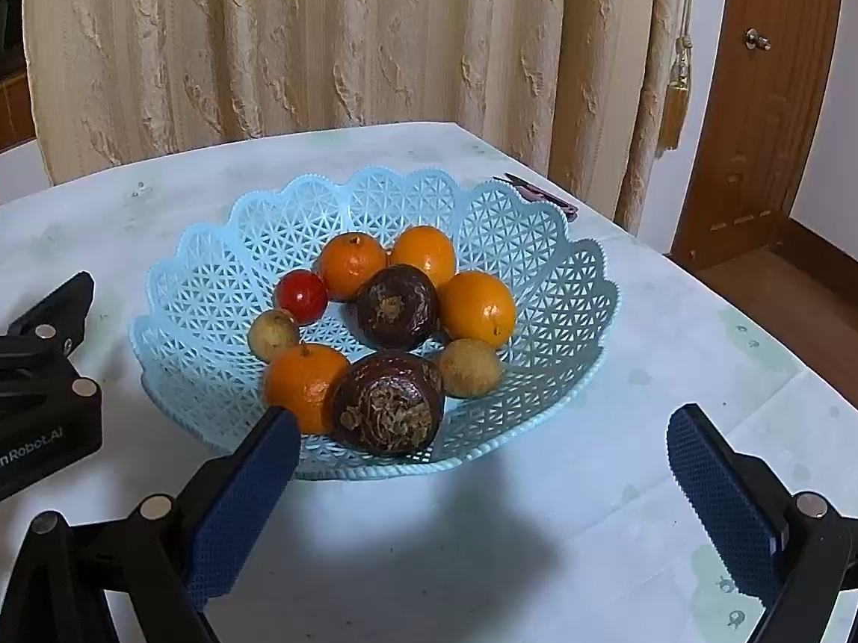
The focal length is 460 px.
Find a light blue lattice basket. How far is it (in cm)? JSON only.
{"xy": [204, 373], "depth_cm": 16.8}
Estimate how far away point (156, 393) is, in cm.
12.2
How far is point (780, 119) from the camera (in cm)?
149.1
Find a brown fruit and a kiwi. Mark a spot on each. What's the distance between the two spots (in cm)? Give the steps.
Brown fruit: at (386, 404), depth ~ 14.8 cm
Kiwi: at (469, 367), depth ~ 19.0 cm
Gap in the image plane ~ 2.7 cm
Depth gap = 19.0 - 14.8 = 4.2 cm
Distance = sqrt(gap in the image plane**2 + depth gap**2) = sqrt(2.7**2 + 4.2**2) = 5.0 cm
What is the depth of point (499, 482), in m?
0.17
